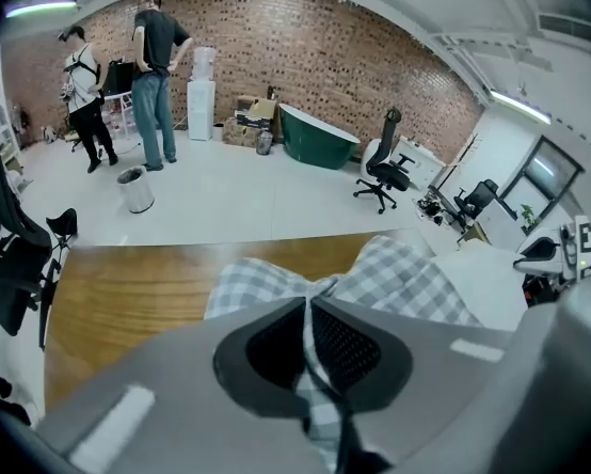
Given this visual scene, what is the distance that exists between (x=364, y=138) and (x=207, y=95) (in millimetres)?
2763

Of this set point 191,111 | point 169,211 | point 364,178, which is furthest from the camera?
point 364,178

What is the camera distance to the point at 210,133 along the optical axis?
2.114m

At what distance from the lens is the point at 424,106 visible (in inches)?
79.56

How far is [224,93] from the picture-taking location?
6.237ft

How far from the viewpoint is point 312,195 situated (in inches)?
71.92

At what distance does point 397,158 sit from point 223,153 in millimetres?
3218

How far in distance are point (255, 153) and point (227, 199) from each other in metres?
1.109

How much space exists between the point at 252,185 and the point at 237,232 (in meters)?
0.675

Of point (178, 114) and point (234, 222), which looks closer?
point (234, 222)

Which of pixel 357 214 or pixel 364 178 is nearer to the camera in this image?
pixel 357 214

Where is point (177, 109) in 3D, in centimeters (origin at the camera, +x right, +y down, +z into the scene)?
(-209.8, -212.7, 197.0)

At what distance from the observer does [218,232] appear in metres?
1.241

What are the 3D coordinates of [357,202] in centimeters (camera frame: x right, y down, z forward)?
(81.7, -45.1, 198.4)

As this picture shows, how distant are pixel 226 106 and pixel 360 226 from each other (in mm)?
2765

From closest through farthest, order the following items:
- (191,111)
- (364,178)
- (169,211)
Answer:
(169,211)
(191,111)
(364,178)

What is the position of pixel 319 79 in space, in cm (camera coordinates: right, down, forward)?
(32.9, -244.9, 183.1)

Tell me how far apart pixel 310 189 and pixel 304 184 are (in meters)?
0.120

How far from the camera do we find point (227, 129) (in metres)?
2.024

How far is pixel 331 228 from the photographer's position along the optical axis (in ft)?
5.098

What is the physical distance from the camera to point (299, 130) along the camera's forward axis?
1.910 meters

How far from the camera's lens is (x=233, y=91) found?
6.203 ft

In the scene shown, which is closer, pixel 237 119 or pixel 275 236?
pixel 275 236
